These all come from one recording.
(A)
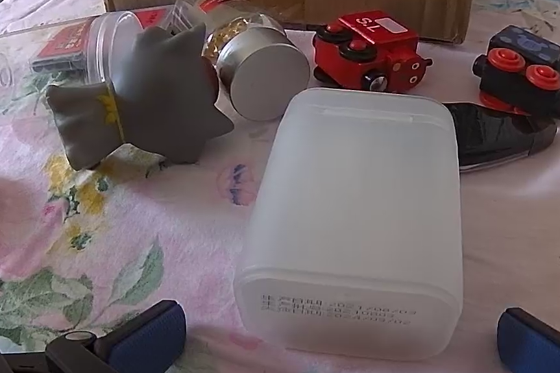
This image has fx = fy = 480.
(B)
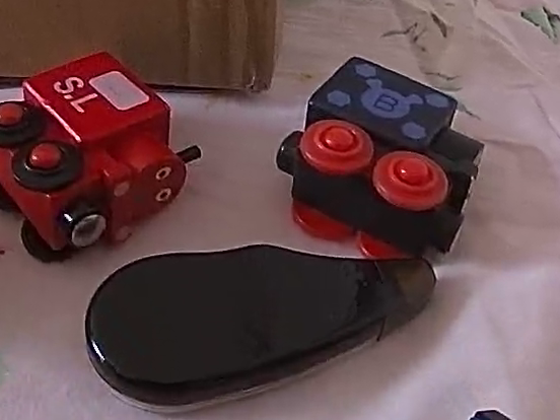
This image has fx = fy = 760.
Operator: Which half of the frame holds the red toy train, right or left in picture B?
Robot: Left.
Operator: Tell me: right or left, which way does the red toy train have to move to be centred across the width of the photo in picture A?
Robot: Left.
